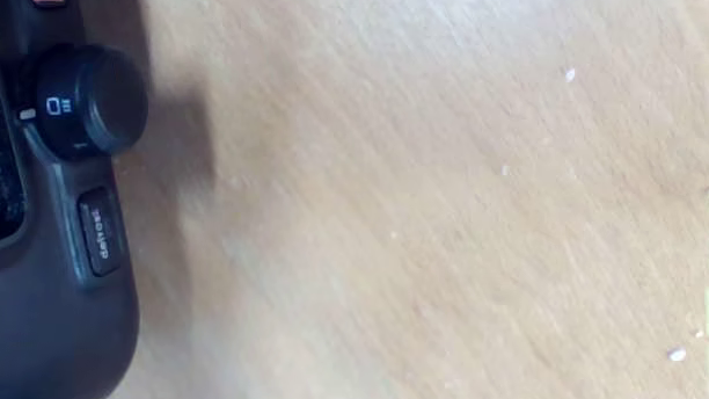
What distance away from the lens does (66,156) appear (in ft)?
0.887

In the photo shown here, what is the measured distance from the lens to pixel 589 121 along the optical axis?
276mm

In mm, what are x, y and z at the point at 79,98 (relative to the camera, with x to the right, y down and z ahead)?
(-84, -32, 261)

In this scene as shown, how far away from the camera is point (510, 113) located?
0.285m

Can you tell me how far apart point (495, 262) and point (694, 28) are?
88 mm

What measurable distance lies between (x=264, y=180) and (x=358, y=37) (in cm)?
6.3

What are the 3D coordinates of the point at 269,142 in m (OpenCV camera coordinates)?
(-0.031, -0.021, 0.319)

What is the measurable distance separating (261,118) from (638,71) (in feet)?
0.411

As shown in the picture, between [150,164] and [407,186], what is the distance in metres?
0.108

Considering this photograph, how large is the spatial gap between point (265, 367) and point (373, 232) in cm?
7.7

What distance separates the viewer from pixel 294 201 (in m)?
0.320

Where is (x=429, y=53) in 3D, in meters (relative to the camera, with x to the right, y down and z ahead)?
(0.023, -0.046, 0.291)

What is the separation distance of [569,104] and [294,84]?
0.303 ft

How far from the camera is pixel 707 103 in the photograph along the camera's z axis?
10.39 inches

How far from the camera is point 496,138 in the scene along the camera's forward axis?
28.8 cm

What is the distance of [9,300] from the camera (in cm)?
24.9

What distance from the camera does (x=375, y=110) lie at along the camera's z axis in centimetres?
30.1

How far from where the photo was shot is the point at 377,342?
0.320 m
